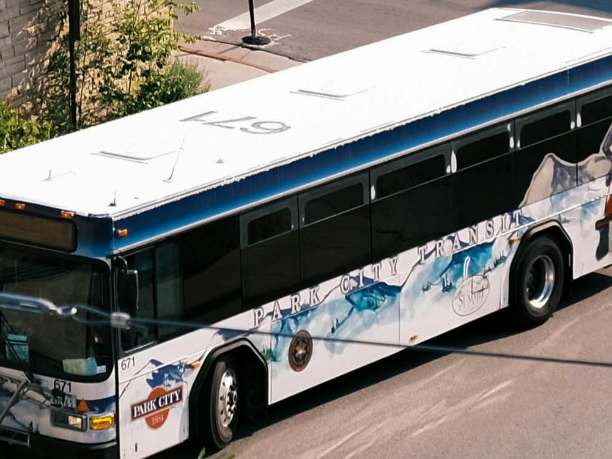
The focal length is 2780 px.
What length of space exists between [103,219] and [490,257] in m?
4.96

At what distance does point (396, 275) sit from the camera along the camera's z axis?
77.0 ft

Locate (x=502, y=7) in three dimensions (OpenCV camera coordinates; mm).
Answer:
(2291, -2587, 32379)

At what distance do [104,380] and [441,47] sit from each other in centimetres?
600

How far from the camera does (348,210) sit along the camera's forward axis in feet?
74.9

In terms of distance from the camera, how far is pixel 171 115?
23.2 metres

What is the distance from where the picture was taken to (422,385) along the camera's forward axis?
2391cm

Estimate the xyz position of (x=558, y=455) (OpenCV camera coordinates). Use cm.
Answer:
(202, 180, 2217)

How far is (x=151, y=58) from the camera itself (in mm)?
29995

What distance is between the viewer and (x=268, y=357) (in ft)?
73.3

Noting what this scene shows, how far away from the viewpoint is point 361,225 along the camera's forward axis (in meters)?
23.0

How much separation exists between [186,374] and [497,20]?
639 cm

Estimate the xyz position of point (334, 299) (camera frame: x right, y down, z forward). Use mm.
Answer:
(239, 577, 22863)

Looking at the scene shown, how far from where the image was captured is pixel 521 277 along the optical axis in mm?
24900

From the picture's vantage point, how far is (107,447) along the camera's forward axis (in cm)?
2104
